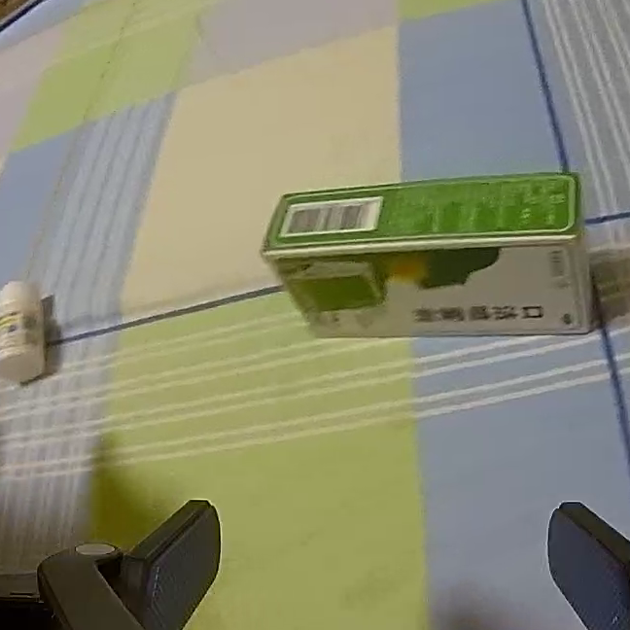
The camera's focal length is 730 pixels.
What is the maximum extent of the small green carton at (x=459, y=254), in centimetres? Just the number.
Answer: 11.3
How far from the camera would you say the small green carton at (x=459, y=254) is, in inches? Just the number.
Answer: 9.6
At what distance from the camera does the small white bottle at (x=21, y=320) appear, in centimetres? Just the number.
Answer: 33.4
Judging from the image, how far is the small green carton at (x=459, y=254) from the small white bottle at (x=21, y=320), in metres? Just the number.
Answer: 0.228
